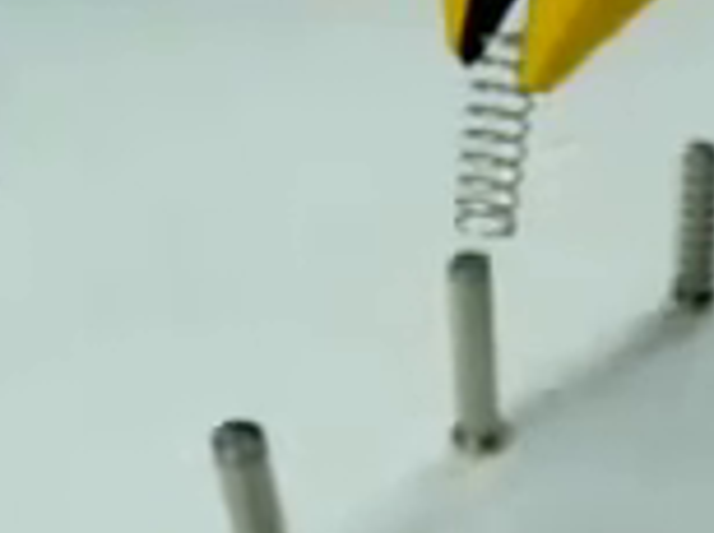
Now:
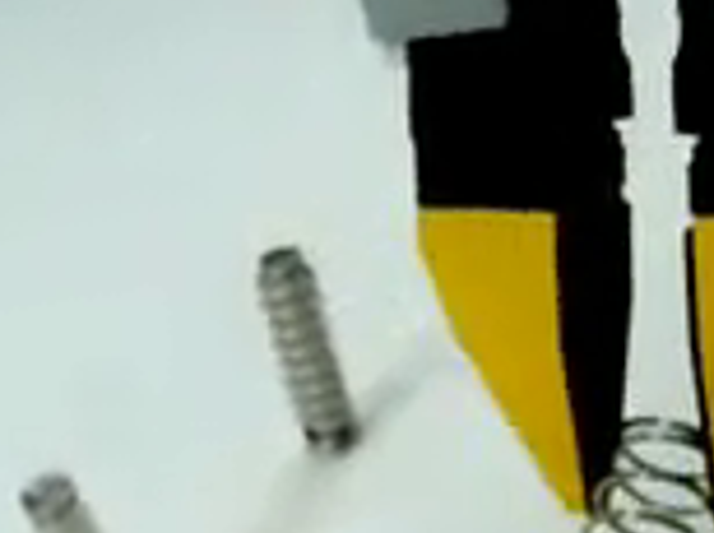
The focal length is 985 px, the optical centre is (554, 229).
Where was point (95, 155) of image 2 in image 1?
[262, 129]
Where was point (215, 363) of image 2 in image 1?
[371, 349]
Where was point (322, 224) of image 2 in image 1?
[486, 237]
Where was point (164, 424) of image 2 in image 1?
[315, 397]
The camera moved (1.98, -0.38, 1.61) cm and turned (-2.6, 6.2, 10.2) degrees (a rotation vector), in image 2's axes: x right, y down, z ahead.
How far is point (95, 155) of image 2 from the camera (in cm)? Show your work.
In image 1: (262, 129)
Lens distortion: too large to triangulate
Depth ≈ 47.5 cm
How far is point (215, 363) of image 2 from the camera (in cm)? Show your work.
In image 1: (371, 349)
Lens distortion: too large to triangulate
Depth ≈ 29.9 cm
